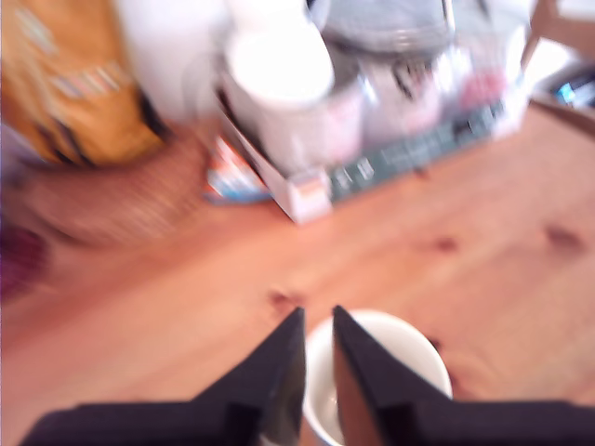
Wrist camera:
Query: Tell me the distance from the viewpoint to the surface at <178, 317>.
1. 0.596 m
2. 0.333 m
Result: 2. 0.333 m
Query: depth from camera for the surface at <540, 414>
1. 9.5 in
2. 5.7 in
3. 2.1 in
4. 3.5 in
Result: 3. 2.1 in
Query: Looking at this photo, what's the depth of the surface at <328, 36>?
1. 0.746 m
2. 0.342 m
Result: 2. 0.342 m
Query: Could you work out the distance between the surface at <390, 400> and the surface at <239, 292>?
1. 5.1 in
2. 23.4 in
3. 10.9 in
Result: 3. 10.9 in
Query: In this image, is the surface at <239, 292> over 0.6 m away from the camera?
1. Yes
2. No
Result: 2. No
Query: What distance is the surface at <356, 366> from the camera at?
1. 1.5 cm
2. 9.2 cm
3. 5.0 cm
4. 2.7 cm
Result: 2. 9.2 cm
